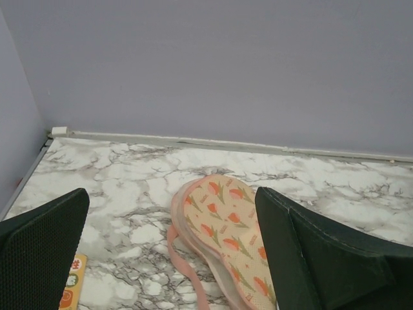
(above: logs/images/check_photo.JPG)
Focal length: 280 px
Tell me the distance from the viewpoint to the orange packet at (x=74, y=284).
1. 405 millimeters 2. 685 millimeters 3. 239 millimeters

1

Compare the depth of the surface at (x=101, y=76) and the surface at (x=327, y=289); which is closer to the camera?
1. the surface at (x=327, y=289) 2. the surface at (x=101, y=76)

1

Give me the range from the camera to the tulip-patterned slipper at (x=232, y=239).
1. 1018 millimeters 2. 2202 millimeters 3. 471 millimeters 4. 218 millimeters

3

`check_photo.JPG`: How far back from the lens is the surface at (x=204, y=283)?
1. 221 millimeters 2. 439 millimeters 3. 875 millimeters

2

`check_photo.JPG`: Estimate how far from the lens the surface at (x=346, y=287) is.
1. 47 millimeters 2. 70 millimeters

2

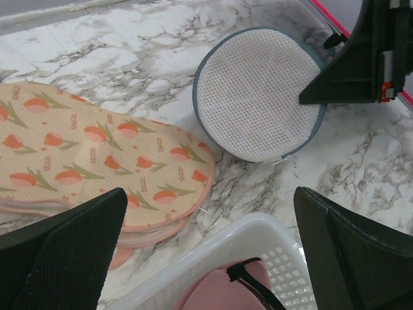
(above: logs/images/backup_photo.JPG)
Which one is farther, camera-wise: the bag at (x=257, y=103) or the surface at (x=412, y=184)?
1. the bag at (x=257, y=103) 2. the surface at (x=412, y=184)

2

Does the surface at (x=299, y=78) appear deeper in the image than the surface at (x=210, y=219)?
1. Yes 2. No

2

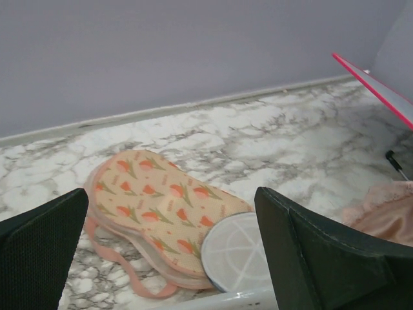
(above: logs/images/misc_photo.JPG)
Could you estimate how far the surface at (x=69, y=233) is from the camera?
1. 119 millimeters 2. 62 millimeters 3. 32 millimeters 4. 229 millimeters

1

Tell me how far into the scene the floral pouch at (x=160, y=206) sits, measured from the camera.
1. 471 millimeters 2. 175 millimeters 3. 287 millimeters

1

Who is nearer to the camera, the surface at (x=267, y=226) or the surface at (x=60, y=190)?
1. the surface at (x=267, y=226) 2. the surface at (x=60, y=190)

1

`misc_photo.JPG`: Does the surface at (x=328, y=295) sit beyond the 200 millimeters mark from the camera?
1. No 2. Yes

1

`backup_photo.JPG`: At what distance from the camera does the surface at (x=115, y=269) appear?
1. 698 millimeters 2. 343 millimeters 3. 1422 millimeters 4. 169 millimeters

2

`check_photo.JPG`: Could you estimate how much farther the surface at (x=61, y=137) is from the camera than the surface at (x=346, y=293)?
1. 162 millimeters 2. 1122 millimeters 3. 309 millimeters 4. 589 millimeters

4

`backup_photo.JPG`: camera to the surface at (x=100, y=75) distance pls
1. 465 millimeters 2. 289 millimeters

1

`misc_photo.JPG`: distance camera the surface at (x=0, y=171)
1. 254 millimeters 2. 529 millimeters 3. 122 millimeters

2

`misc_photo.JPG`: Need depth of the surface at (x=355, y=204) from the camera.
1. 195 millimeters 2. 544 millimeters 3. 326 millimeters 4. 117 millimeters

2

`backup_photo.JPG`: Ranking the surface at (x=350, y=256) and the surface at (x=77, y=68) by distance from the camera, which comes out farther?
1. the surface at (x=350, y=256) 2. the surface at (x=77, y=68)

2

